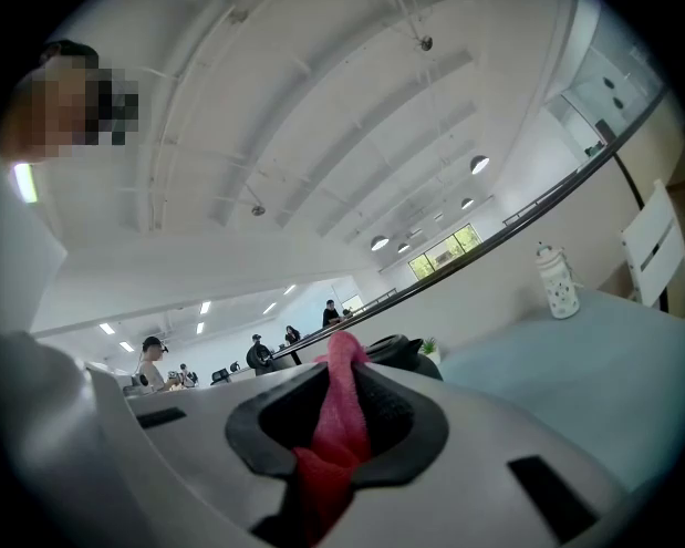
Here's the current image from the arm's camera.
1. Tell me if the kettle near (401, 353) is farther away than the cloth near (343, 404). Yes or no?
Yes.
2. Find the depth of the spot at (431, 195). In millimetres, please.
Somewhere near 5017 mm.
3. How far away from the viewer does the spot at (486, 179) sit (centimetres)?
Roughly 409.8 cm from the viewpoint.
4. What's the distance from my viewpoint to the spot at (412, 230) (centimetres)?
About 570.7 cm.
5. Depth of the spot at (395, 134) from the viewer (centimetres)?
Around 286.9 cm.
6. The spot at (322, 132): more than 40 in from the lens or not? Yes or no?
Yes.
